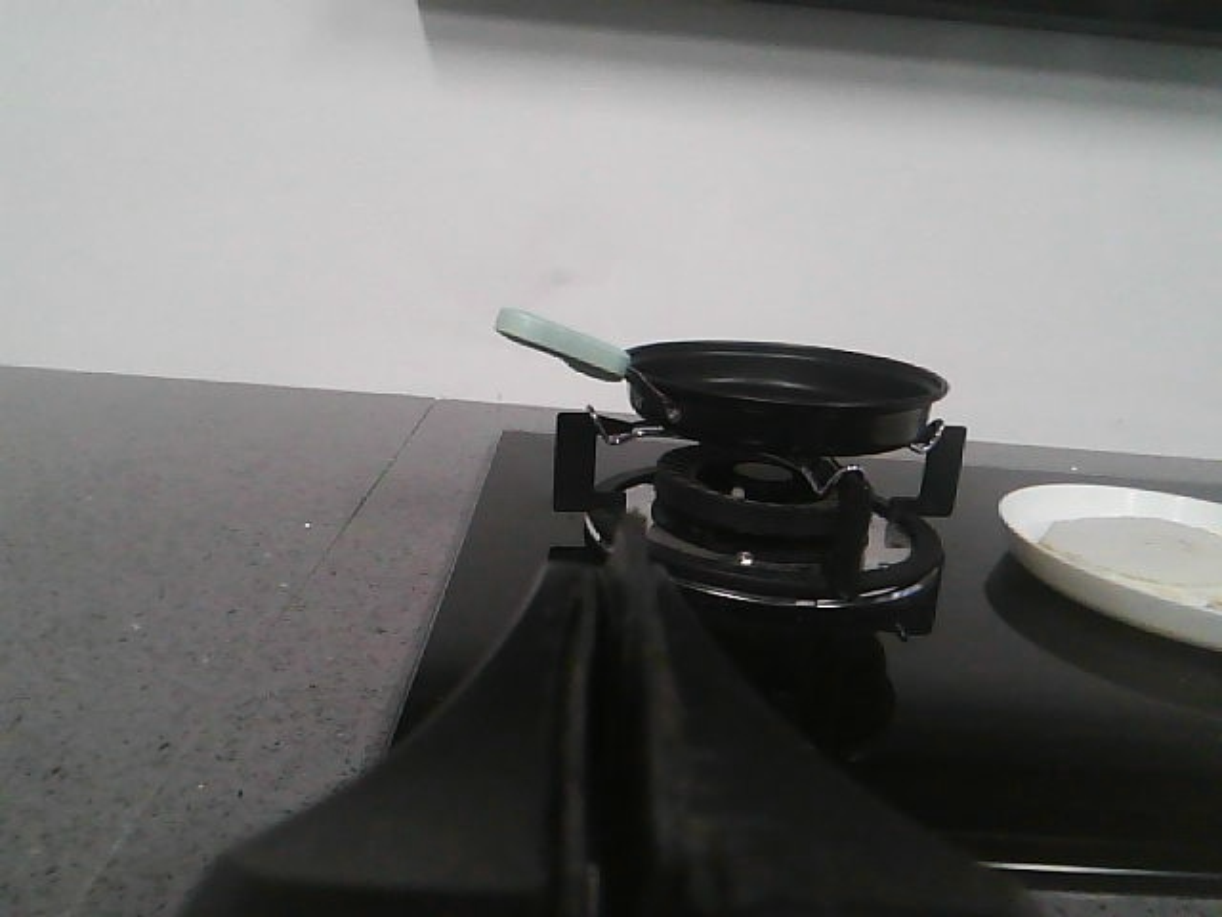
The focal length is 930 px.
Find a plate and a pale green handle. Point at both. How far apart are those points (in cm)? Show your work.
Plate: pixel (1173, 610), depth ≈ 37.6 cm
Pale green handle: pixel (596, 358), depth ≈ 38.3 cm
Difference across the image ≈ 25.1 cm
Depth difference = 38.3 - 37.6 = 0.7 cm
Total distance = √(difference across the image² + depth difference²) = √(25.1² + 0.7²) = 25.1 cm
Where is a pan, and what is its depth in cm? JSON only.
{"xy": [816, 411], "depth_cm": 37.9}
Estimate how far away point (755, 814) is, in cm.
6.5
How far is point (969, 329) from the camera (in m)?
0.74
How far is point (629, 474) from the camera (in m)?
0.51
